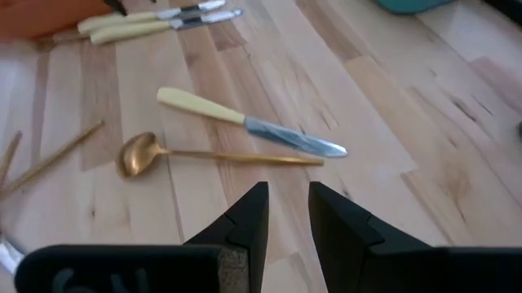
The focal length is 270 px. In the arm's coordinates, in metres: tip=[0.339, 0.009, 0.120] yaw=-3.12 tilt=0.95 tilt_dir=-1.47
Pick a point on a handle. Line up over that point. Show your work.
Handle: at (173, 97)
Going straight down, the gripper lands at: (297, 254)
Offset right in the image ≈ -0.128 m
Offset up in the image ≈ 0.166 m
Image right, in the arm's axes = (cos(yaw), sin(yaw)) = (cos(-3.12), sin(-3.12)) = (-1.000, -0.022)
Image up, in the arm's axes = (-sin(yaw), cos(yaw)) = (0.022, -1.000)
Move = offset right × image right + offset up × image up = -0.128 × (-1.000, -0.022) + 0.166 × (0.022, -1.000) = (0.132, -0.163) m
Target = tip + move = (0.339, 0.009) + (0.132, -0.163) = (0.471, -0.154) m
Distance to move = √(0.132² + (-0.163)²) = 0.210 m
Already lined up (within 0.02 m)? 0.210 ≥ 0.02, so no
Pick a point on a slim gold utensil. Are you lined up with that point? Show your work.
Slim gold utensil: at (140, 150)
Going straight down, the gripper lands at: (297, 254)
Offset right in the image ≈ -0.147 m
Offset up in the image ≈ 0.094 m
Image right, in the arm's axes = (cos(yaw), sin(yaw)) = (cos(-3.12), sin(-3.12)) = (-1.000, -0.022)
Image up, in the arm's axes = (-sin(yaw), cos(yaw)) = (0.022, -1.000)
Move = offset right × image right + offset up × image up = -0.147 × (-1.000, -0.022) + 0.094 × (0.022, -1.000) = (0.149, -0.091) m
Target = tip + move = (0.339, 0.009) + (0.149, -0.091) = (0.488, -0.082) m
Distance to move = √(0.149² + (-0.091)²) = 0.175 m
Lined up (within 0.02 m)? 0.175 ≥ 0.02, so no
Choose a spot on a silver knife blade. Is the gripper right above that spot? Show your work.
Silver knife blade: at (307, 143)
Going straight down, the gripper lands at: (297, 254)
Offset right in the image ≈ 0.016 m
Offset up in the image ≈ 0.104 m
Image right, in the arm's axes = (cos(yaw), sin(yaw)) = (cos(-3.12), sin(-3.12)) = (-1.000, -0.022)
Image up, in the arm's axes = (-sin(yaw), cos(yaw)) = (0.022, -1.000)
Move = offset right × image right + offset up × image up = 0.016 × (-1.000, -0.022) + 0.104 × (0.022, -1.000) = (-0.014, -0.104) m
Target = tip + move = (0.339, 0.009) + (-0.014, -0.104) = (0.325, -0.095) m
Distance to move = √((-0.014)² + (-0.104)²) = 0.105 m
Lined up (within 0.02 m)? 0.105 ≥ 0.02, so no
